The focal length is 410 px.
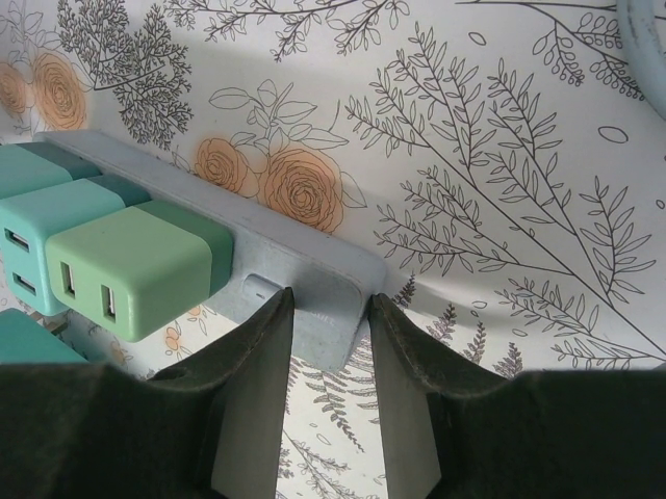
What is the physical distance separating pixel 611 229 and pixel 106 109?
21.8 cm

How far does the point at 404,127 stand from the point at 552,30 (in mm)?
49

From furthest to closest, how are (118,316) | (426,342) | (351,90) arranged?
1. (351,90)
2. (118,316)
3. (426,342)

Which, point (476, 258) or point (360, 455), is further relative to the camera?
point (360, 455)

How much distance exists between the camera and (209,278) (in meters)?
0.146

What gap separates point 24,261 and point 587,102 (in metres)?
0.183

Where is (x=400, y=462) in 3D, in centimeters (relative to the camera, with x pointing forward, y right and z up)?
(7.8, 1.2, -4.1)

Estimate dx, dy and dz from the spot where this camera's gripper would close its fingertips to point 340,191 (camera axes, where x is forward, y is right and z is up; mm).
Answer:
(9, 4, 41)

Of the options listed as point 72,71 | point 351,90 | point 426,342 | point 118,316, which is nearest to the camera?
point 426,342

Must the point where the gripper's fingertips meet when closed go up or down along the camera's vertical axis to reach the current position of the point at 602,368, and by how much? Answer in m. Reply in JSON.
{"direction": "down", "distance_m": 0.023}

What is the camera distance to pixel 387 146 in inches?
5.67

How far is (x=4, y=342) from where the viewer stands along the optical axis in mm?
249

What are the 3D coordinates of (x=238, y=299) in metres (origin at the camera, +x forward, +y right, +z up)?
(0.163, -0.038, -0.021)

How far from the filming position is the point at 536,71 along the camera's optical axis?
117 mm

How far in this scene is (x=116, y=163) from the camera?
174 millimetres

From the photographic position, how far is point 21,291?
0.147 m

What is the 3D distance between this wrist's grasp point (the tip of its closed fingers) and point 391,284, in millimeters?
28

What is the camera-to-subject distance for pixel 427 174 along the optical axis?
0.141 metres

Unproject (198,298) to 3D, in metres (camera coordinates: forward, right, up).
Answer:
(0.143, -0.048, -0.018)

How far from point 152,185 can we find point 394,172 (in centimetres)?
9.7

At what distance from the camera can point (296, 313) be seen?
0.153 meters

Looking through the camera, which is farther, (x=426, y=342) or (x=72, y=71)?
(x=72, y=71)

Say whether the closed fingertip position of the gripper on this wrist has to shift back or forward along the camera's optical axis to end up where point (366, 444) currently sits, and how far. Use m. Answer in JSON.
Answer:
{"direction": "forward", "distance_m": 0.051}

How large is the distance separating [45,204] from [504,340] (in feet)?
0.551

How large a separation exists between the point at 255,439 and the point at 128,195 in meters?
0.116

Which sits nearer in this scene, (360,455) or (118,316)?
(118,316)

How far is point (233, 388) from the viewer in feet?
0.213
